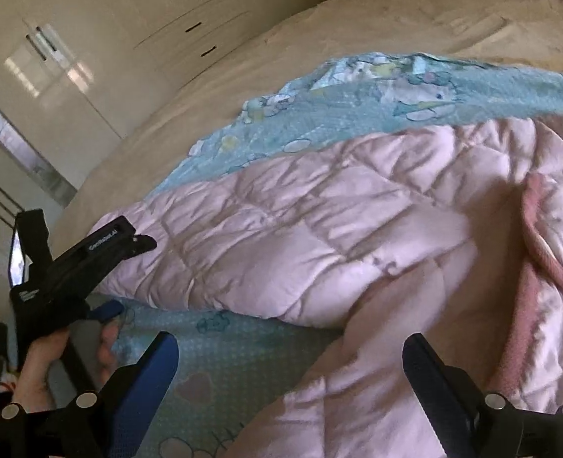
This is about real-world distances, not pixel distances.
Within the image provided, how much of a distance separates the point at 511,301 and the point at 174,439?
0.24m

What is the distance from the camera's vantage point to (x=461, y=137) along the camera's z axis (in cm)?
19.9

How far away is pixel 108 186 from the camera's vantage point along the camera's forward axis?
606mm

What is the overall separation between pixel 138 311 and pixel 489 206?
315 millimetres

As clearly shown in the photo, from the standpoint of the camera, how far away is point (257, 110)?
0.45 metres

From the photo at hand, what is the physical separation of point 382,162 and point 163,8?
74.31 inches

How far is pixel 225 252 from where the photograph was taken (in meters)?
0.22

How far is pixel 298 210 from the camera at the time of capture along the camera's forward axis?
0.709ft

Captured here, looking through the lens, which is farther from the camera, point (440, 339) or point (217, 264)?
point (217, 264)

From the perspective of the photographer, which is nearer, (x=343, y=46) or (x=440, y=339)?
(x=440, y=339)

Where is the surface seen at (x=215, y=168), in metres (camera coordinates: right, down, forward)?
(-0.088, -0.081, 0.398)

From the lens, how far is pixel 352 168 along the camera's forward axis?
0.22 m

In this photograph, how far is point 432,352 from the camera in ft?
0.28

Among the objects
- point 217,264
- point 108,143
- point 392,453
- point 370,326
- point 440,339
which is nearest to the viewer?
point 392,453

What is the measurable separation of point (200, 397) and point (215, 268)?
3.81 inches

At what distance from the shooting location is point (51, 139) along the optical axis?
4.295ft

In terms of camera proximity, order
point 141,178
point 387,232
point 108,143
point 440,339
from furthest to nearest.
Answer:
1. point 108,143
2. point 141,178
3. point 387,232
4. point 440,339

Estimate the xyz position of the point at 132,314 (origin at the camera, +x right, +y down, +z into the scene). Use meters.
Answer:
(-0.155, 0.085, 0.280)

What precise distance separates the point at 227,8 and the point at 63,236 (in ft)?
5.83

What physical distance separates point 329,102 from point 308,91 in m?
0.06

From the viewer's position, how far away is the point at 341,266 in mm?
166

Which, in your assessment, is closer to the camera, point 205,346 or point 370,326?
point 370,326

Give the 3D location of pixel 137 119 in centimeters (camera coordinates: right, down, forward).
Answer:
(-85.2, -66.2, 158.8)
